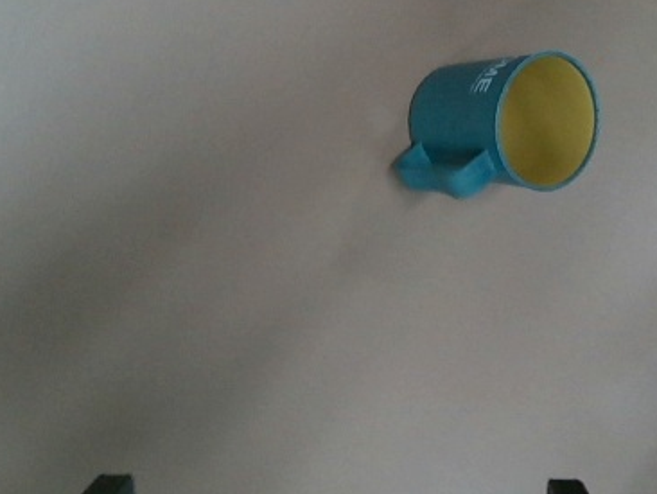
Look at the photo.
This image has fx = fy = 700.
Q: Judging from the image, how far is the cup @ 490,141 from the handle @ 419,171 (meters)? Just the number.
A: 0.064
Q: How long is the cup @ 490,141 physically (meters)? Just the number.
A: 0.120
